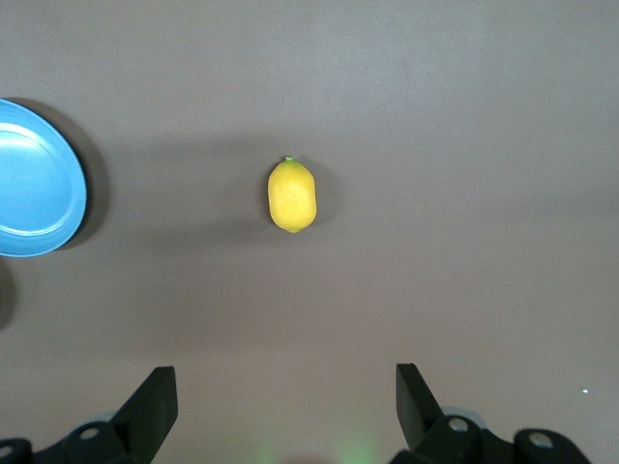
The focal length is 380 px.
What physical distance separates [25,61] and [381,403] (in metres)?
0.681

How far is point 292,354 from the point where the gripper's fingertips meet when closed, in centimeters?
43.1

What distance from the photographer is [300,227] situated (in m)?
0.458

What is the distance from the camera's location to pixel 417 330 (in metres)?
0.567

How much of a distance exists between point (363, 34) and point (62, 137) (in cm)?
37.3

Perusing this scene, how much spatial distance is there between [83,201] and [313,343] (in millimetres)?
371

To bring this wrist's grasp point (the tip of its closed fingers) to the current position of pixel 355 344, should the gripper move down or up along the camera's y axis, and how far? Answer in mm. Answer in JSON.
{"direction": "down", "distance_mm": 110}

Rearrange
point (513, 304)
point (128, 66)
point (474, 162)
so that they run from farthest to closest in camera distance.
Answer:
point (513, 304), point (474, 162), point (128, 66)

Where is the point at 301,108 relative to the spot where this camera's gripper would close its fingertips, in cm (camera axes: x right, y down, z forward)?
(-0.2, -21.2, 29.2)

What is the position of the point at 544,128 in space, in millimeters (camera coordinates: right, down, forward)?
(294, -134, 470)

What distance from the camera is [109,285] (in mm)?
529

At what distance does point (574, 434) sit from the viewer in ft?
2.122

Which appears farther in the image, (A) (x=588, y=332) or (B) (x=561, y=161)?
(A) (x=588, y=332)

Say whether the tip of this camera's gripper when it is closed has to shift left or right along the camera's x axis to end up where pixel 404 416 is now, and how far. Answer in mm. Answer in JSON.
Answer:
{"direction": "right", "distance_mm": 45}

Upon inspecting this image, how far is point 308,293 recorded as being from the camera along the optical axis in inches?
21.31

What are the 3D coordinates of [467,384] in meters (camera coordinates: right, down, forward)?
(0.253, 0.245, 0.604)

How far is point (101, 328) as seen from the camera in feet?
1.811

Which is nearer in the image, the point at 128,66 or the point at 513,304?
the point at 128,66

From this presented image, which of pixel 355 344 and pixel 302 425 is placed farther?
pixel 302 425

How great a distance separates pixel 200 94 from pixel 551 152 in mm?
450

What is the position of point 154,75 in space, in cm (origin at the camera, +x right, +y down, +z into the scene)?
(-18.6, -18.7, 43.9)

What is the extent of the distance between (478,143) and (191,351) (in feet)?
1.648

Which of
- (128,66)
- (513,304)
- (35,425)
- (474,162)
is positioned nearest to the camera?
(128,66)

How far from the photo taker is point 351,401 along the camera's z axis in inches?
24.01

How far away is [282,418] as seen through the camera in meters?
0.618

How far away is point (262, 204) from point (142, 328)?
10.44 inches

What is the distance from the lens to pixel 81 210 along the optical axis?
468 mm
